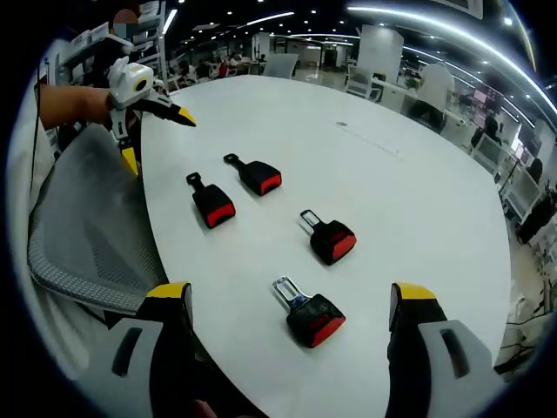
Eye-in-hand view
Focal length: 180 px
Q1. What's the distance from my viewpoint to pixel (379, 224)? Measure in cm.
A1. about 30.1 cm

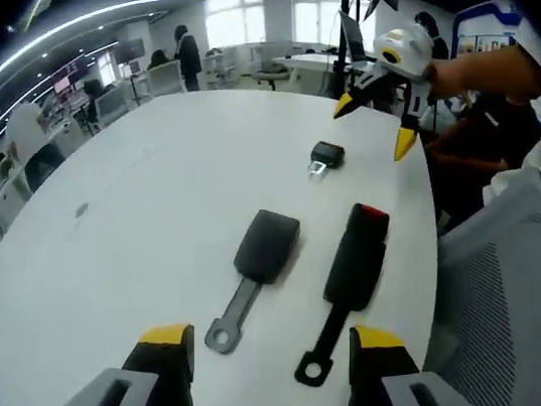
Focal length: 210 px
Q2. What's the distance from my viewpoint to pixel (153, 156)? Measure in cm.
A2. about 40.9 cm

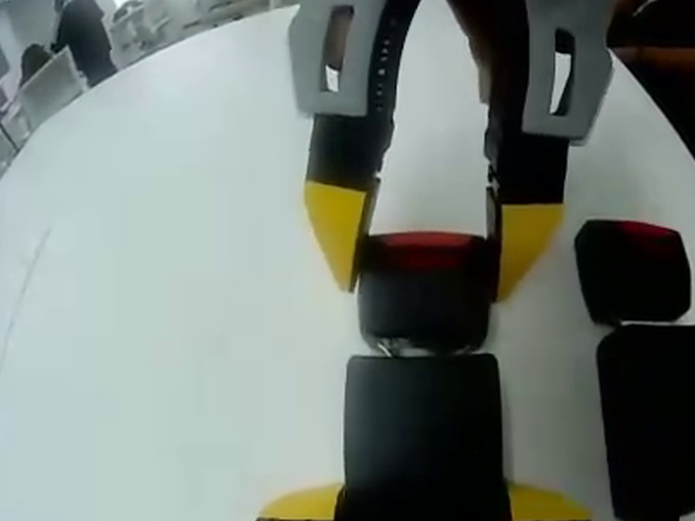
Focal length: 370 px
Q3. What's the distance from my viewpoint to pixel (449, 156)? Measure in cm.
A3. about 20.2 cm

